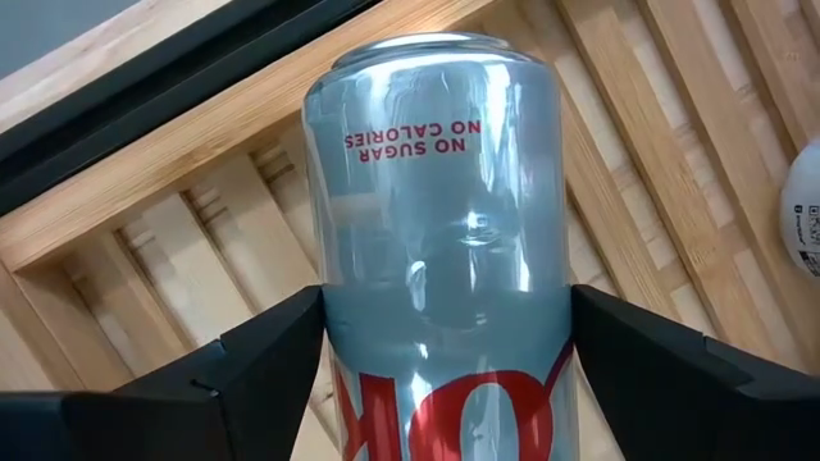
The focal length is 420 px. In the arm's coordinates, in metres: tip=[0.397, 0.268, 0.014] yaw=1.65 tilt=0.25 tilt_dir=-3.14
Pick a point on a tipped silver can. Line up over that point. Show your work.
Tipped silver can: at (441, 243)
Where the gripper would land: (450, 306)
Gap right in the image ≈ -0.004 m
Gap up in the image ≈ 0.020 m
Image right, in the arm's axes = (cos(yaw), sin(yaw)) = (cos(1.65), sin(1.65)) = (-0.079, 0.997)
Image up, in the arm's axes = (-sin(yaw), cos(yaw)) = (-0.997, -0.079)
Move = gap right × image right + gap up × image up = -0.004 × (-0.079, 0.997) + 0.020 × (-0.997, -0.079) = (-0.020, -0.006) m
Goal = tip + move = (0.397, 0.268) + (-0.020, -0.006) = (0.377, 0.262) m
Length of the move = √((-0.020)² + (-0.006)²) = 0.021 m
Already lined up (within 0.02 m)? 0.021 ≥ 0.02, so no
